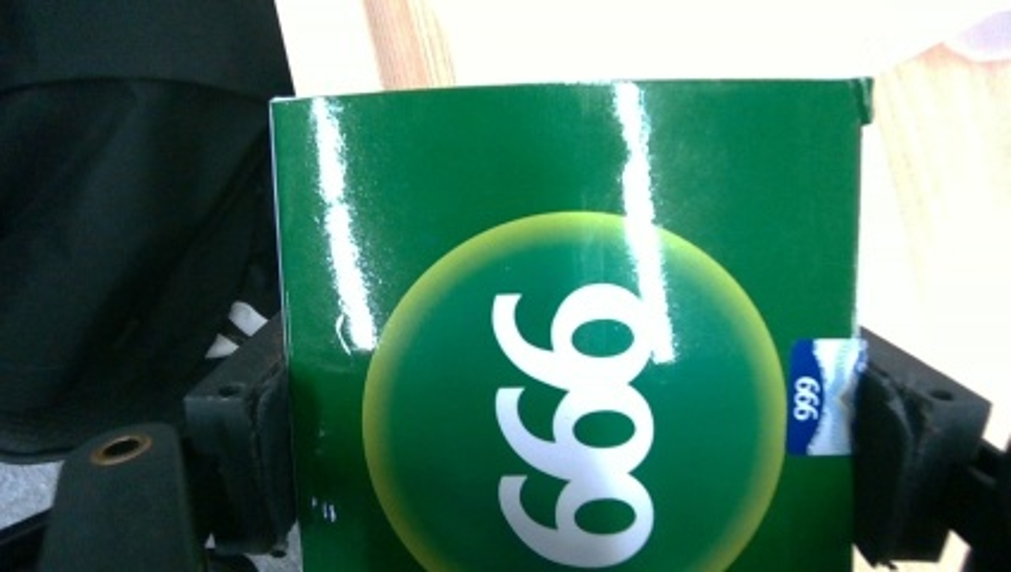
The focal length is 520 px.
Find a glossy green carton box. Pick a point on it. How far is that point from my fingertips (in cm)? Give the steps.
Where the fingertips would meet: pixel (545, 315), depth ≈ 11.2 cm
Glossy green carton box: pixel (571, 246), depth ≈ 6.7 cm
Ahead = object depth − fingertip depth = 6.7 − 11.2 = -4.5 cm
Right of the fingertips ≈ 0.0 cm
Down from the fingertips ≈ -1.2 cm
Straight-line distance = √(ahead² + right² + down²) = √((-4.5)² + 0.0² + (-1.2)²) = 4.7 cm
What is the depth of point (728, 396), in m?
0.069
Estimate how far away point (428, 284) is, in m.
0.068
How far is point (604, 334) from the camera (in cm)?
6.8
